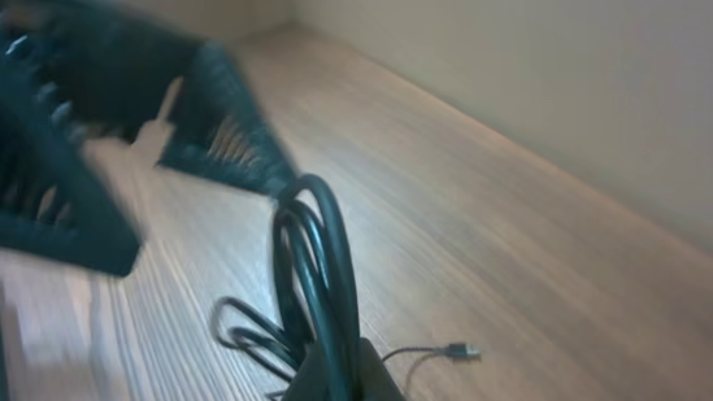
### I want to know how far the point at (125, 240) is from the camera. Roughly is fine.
Maybe 96 mm.

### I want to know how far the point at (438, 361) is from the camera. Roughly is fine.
Maybe 446 mm.

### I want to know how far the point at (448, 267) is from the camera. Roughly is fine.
Maybe 525 mm.

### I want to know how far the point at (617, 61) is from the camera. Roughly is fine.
Maybe 511 mm.

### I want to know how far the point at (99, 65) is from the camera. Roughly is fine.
Maybe 157 mm.

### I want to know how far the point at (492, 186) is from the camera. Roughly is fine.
Maybe 617 mm.

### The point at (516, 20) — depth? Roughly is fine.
Maybe 589 mm.

